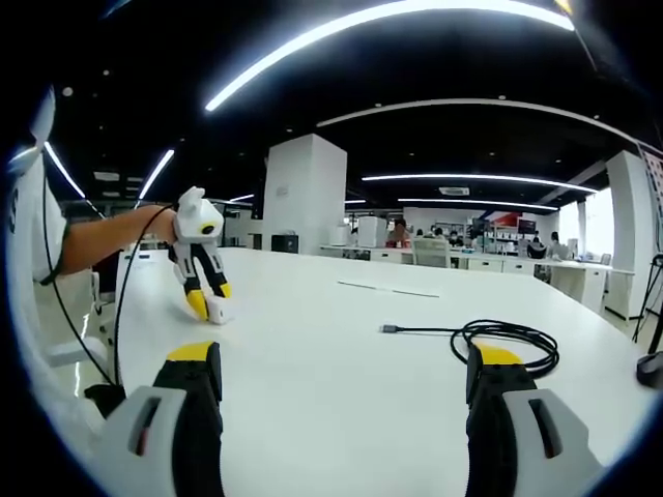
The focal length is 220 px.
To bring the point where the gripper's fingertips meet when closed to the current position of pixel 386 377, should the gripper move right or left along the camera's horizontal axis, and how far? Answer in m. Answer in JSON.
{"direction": "right", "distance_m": 0.033}

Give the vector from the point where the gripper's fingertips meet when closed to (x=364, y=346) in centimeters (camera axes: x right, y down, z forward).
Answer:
(1.6, 6.3, 13.2)

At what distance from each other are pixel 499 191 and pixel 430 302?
19.616 feet

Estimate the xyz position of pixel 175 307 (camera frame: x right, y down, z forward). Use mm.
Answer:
(-315, 101, 314)

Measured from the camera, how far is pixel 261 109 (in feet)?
8.37

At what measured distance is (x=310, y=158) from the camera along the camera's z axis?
3.21m

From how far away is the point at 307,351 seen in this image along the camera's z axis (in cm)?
24.1

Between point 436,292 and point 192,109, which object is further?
point 192,109

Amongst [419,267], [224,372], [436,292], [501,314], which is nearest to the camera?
[224,372]

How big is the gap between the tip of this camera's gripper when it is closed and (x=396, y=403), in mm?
83

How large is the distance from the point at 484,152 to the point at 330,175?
2.98 meters

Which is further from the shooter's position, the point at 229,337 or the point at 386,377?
the point at 229,337

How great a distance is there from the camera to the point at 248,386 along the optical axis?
158 mm

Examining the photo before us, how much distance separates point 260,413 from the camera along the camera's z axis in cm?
12.7

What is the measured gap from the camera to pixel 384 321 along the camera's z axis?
0.35 metres

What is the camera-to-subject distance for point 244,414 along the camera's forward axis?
0.399 feet

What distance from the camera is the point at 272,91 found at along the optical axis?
218.3 cm

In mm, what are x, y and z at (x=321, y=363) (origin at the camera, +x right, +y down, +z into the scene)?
(-23, 120, 214)

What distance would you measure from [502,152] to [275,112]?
4047 millimetres

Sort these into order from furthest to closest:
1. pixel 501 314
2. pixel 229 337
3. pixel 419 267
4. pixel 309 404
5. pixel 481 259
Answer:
pixel 481 259 > pixel 419 267 > pixel 501 314 > pixel 229 337 > pixel 309 404

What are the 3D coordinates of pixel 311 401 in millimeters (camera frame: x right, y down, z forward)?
(-26, 124, 152)

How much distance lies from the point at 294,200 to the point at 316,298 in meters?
3.09

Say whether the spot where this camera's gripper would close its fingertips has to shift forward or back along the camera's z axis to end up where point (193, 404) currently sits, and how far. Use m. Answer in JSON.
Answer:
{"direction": "back", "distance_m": 0.078}

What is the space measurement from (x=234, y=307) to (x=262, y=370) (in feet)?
0.72

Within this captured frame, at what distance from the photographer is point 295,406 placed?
0.14 meters

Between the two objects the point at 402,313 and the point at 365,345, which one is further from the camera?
the point at 402,313

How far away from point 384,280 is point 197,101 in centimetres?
342.1
